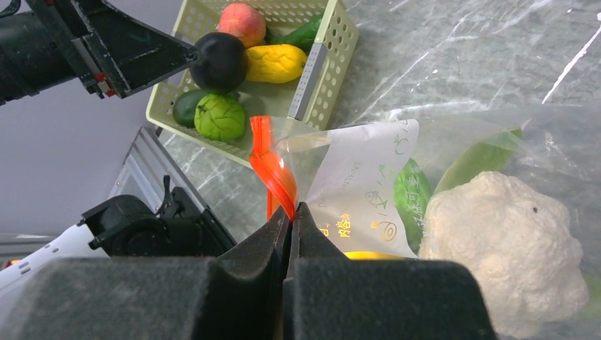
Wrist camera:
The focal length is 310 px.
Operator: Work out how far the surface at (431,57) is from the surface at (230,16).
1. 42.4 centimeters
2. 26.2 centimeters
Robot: 2. 26.2 centimeters
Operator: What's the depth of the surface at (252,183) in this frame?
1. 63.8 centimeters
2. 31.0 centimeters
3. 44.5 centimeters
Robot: 3. 44.5 centimeters
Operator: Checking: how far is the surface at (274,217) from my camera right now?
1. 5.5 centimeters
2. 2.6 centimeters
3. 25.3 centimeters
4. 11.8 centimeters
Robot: 4. 11.8 centimeters
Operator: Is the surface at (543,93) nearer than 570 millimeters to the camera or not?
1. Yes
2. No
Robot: 1. Yes
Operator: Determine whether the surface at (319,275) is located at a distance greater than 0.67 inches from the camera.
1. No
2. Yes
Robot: 2. Yes
